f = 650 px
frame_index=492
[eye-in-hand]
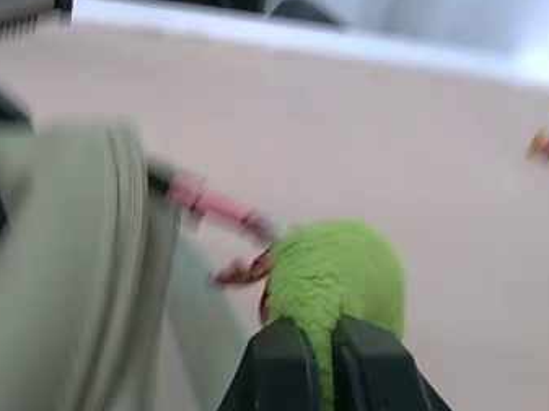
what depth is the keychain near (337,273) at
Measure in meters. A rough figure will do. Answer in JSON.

{"answer_m": 0.10}

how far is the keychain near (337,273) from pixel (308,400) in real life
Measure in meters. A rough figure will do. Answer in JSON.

{"answer_m": 0.03}

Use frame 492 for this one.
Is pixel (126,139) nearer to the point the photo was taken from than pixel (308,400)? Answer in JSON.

{"answer": false}

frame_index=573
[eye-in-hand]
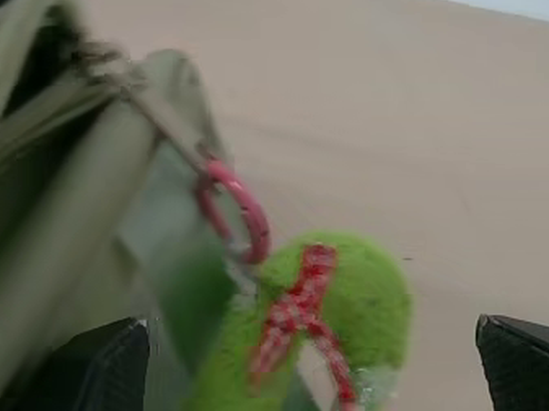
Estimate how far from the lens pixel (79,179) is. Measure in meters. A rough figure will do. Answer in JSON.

{"answer_m": 0.10}

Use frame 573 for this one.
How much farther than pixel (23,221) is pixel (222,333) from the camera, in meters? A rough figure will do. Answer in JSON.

{"answer_m": 0.07}

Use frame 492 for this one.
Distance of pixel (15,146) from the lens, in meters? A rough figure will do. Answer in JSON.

{"answer_m": 0.15}

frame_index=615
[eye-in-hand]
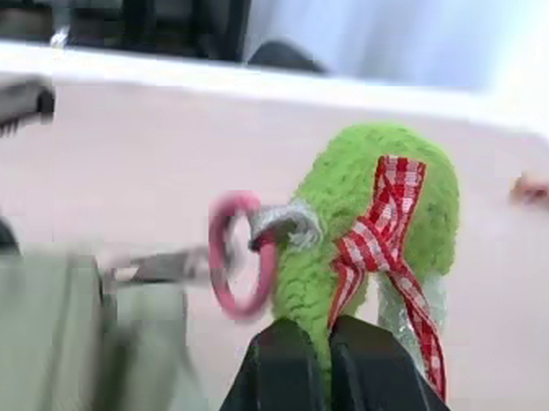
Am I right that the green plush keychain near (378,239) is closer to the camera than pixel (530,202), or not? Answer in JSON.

{"answer": true}

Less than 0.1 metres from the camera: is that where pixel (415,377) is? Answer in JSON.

{"answer": true}

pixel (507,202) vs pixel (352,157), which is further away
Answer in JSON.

{"answer": "pixel (507,202)"}

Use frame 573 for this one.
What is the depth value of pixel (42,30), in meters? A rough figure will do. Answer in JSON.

{"answer_m": 0.11}

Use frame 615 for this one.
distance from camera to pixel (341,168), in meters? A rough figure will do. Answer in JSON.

{"answer_m": 0.11}

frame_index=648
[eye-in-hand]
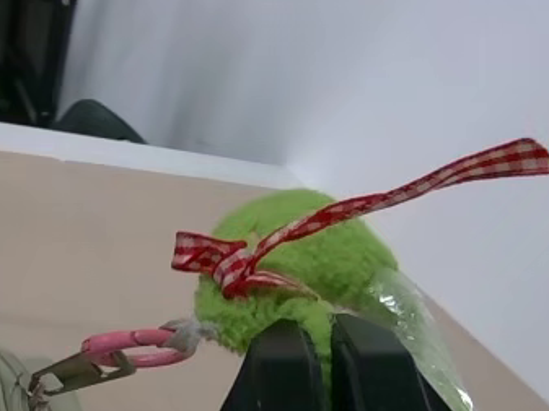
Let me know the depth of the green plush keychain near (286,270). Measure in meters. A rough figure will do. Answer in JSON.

{"answer_m": 0.11}

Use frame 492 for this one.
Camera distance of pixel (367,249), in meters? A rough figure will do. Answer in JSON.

{"answer_m": 0.11}

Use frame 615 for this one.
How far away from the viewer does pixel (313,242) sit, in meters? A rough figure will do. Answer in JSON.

{"answer_m": 0.10}

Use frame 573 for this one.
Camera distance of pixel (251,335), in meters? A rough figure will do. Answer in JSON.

{"answer_m": 0.16}

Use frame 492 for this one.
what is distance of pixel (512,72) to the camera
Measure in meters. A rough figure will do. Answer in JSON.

{"answer_m": 0.89}

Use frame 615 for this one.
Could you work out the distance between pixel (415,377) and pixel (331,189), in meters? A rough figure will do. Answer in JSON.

{"answer_m": 0.04}

